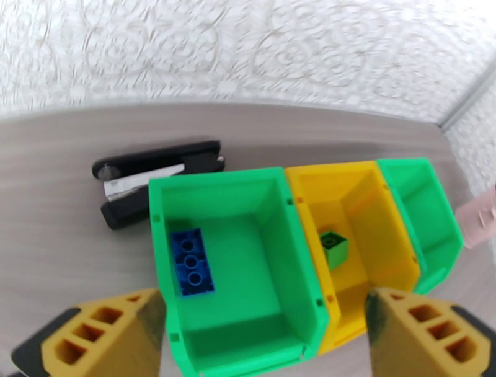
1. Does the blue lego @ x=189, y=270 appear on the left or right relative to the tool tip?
left
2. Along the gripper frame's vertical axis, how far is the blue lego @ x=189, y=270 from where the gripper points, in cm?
down 9.2 cm
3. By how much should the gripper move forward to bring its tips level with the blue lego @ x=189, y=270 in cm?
~10.1 cm
